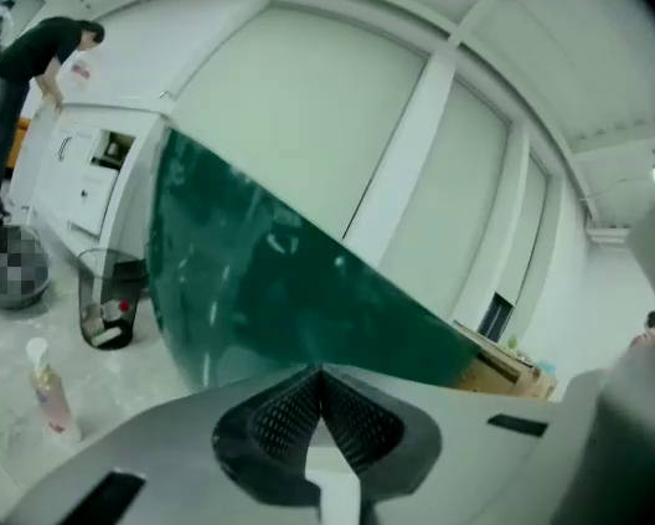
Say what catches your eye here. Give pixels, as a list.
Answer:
- bottle (47, 386)

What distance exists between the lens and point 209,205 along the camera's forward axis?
0.839 ft

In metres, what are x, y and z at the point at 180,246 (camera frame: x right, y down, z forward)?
(-0.251, -0.029, 0.270)

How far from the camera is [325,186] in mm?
1116

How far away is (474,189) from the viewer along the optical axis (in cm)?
130.6

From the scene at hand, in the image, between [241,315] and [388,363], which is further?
[388,363]

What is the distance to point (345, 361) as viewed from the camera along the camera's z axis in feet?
1.195

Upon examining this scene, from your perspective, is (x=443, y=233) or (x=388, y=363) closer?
(x=388, y=363)

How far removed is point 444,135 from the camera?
1206 millimetres

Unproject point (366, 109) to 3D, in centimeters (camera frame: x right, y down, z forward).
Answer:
(27.8, -105.5, 108.9)

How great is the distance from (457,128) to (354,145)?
0.991 metres

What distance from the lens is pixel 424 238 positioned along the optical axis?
1.270 meters

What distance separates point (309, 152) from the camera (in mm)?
1073

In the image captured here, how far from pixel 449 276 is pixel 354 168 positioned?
1079mm

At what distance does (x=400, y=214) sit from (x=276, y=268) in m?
0.983

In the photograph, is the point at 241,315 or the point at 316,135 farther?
the point at 316,135

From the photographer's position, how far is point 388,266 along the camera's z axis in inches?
48.80

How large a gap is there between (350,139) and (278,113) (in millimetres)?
495
